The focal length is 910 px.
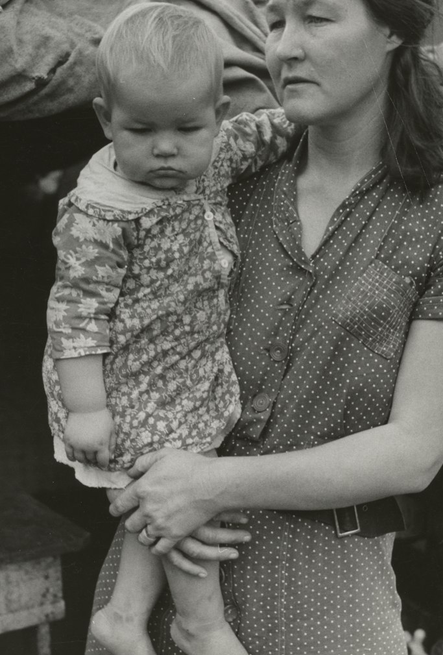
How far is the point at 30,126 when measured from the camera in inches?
102

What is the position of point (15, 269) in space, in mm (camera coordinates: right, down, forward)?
(-883, -251, 3900)

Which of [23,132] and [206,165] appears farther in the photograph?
[23,132]

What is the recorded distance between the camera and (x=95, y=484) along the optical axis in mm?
1705

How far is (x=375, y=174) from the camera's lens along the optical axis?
162 cm

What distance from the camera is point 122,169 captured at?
1.58 meters

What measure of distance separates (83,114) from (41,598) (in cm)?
146

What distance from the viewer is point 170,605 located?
1.72 meters

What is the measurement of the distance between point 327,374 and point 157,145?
49cm

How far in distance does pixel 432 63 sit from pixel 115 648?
124 cm

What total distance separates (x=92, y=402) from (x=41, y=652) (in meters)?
1.53

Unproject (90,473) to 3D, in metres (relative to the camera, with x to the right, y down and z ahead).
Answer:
(-0.24, 0.27, 1.68)

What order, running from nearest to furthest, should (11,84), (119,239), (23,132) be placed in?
1. (119,239)
2. (11,84)
3. (23,132)

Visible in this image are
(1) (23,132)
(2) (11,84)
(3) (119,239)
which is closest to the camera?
(3) (119,239)

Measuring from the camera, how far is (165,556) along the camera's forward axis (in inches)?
62.8

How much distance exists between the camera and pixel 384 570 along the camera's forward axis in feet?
5.68

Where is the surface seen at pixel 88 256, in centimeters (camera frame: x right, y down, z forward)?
(-22, -12, 153)

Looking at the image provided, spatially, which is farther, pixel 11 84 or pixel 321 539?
pixel 11 84

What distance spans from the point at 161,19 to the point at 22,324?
101 inches

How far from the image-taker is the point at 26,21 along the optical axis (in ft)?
6.50

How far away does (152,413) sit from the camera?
1.64 metres

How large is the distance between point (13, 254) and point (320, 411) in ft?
8.24

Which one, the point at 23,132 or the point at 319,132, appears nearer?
the point at 319,132
